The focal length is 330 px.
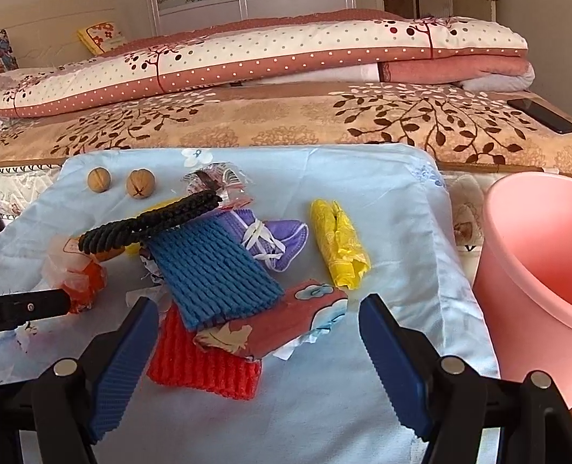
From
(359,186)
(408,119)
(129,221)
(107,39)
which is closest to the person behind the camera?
(129,221)

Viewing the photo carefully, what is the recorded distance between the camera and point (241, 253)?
203 millimetres

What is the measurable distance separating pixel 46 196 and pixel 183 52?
478mm

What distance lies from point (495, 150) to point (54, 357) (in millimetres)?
575

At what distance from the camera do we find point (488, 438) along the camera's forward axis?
0.123 meters

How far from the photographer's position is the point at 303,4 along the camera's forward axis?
2.148m

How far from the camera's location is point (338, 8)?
2116 millimetres

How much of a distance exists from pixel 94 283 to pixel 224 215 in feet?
0.377

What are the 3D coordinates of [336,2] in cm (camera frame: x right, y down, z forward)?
(42.6, -174.5, 209.2)

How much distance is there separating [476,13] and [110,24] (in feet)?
9.270

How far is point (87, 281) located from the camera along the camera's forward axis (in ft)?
0.705

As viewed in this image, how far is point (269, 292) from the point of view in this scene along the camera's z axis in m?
0.179

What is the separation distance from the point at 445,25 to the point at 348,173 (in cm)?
48.2

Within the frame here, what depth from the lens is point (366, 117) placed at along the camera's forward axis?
0.485 meters

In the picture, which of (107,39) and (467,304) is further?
(107,39)

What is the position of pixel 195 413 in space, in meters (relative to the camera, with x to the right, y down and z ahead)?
(-0.048, 0.102, 0.161)

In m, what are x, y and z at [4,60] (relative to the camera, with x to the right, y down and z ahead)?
(-1.260, -0.766, 0.936)

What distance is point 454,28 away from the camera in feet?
1.713

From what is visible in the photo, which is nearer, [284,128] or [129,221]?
[129,221]

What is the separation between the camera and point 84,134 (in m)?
0.590

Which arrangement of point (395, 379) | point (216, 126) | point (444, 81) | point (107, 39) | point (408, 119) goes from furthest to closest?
point (107, 39), point (444, 81), point (216, 126), point (408, 119), point (395, 379)

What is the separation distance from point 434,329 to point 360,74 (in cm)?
59.5

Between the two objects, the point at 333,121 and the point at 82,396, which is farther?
the point at 333,121
